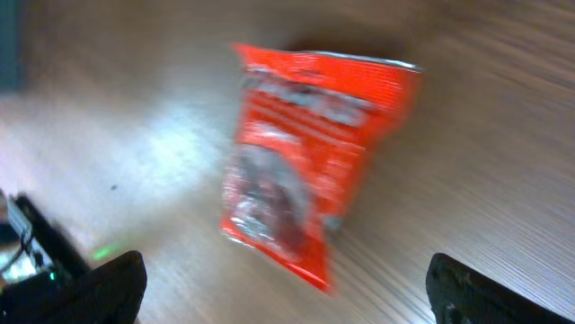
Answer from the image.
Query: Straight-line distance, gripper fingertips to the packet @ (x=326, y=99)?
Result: Around 115 millimetres
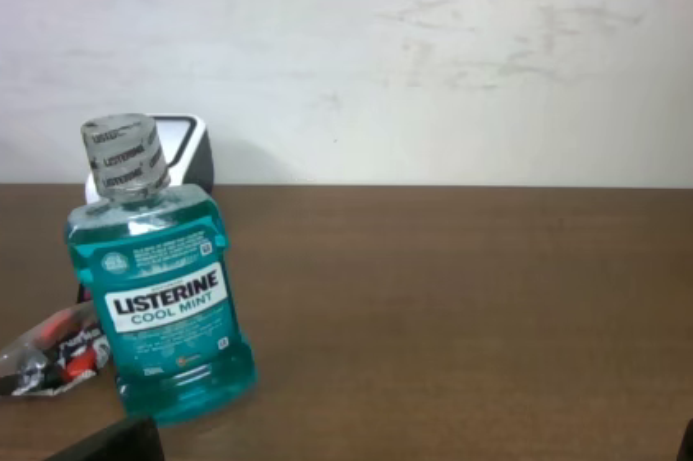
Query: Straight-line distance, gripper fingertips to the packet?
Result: Around 324 millimetres
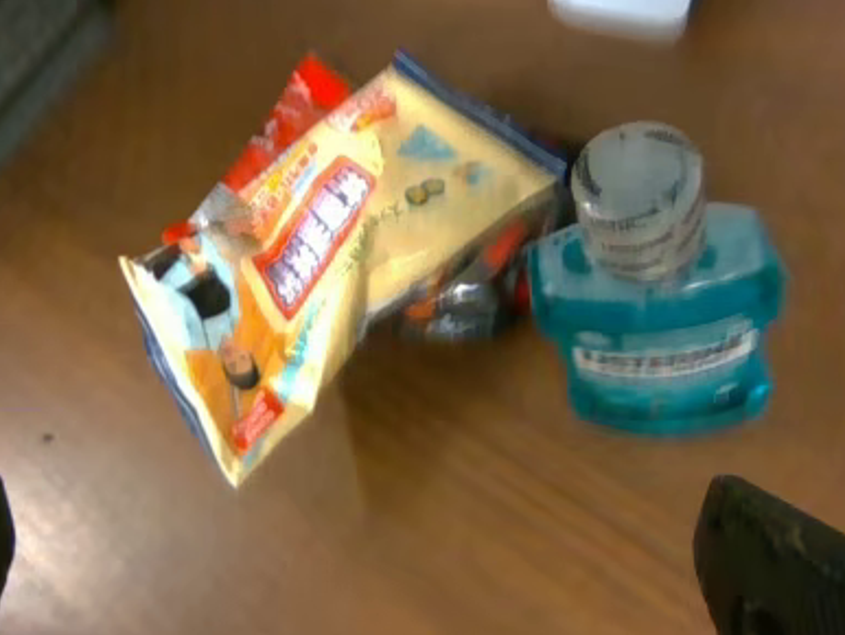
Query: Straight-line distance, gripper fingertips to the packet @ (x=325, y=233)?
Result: Around 265 millimetres
